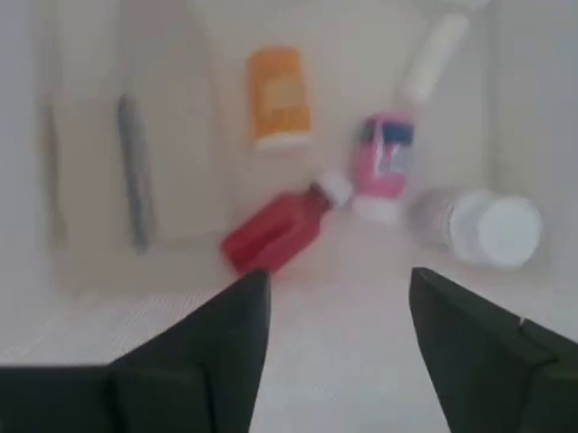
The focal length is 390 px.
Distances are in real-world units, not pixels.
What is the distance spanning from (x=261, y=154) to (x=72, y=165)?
13.4cm

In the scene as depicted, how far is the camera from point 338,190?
30.0 centimetres

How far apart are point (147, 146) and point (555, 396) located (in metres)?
0.28

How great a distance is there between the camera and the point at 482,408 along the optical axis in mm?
61

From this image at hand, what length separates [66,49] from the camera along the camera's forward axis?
0.891ft

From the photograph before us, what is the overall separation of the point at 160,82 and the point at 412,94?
19.2 centimetres

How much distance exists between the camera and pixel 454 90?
0.31 metres

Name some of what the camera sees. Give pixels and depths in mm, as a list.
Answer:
- flat pouch (134,156): 285 mm
- red bottle (278,226): 291 mm
- white bottle (495,229): 245 mm
- white tube (432,60): 306 mm
- pink-labelled box (381,156): 289 mm

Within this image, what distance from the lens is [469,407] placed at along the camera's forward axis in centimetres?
6.6

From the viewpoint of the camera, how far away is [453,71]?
310mm

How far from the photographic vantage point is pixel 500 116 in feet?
1.01

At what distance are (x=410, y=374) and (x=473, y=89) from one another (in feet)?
0.81

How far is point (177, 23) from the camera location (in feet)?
0.92

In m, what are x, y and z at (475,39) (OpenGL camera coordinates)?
(0.151, 0.144, -0.310)

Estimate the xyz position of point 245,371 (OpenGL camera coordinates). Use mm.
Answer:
(-9, -32, -81)
